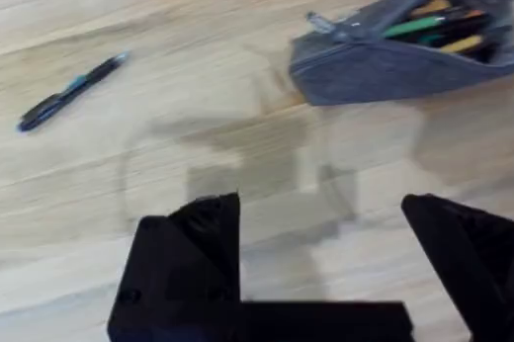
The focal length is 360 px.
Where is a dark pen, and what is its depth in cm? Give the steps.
Position in the image: (73, 90)
Endpoints: (17, 129), (127, 52)
Span in the image = sqrt((127 - 17)^2 + (129 - 52)^2) = 134 px
Actual span ≈ 14.4 cm
Distance from the camera = focal length * actual span / span in the image = 360 * 14.4 / 134 = 38.7 cm
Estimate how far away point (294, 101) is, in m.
0.405
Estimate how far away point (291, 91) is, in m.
0.404
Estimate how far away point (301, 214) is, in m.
0.413
